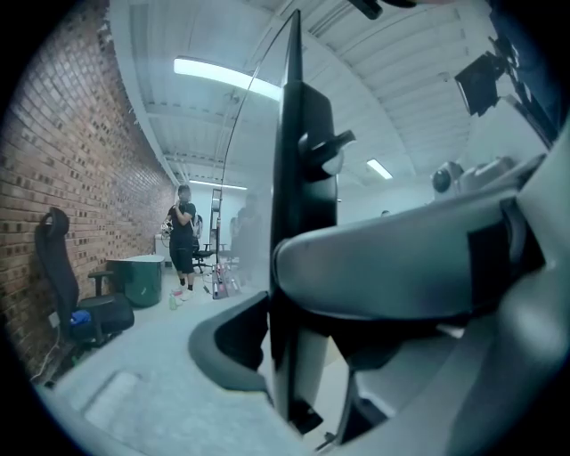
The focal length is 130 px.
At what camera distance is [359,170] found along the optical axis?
2.809 m

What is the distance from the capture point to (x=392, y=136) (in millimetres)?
1524

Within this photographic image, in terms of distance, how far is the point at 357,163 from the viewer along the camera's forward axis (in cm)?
254.0

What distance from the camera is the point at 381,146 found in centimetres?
182.9

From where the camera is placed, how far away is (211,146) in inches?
82.97

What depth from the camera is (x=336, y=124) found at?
5.212ft

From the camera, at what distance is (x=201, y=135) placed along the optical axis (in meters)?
1.787

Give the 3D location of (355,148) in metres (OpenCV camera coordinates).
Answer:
(1.214, -1.416, 2.061)

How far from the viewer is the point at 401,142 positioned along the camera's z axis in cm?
155.8

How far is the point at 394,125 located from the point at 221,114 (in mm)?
2386

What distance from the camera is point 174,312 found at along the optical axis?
3.327 ft

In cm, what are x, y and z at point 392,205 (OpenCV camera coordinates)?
(240.8, -50.0, 263.2)

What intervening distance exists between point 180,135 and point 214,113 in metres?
0.923

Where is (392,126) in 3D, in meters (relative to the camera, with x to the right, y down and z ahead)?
(1.471, -1.416, 1.341)

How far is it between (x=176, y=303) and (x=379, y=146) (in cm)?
373.8
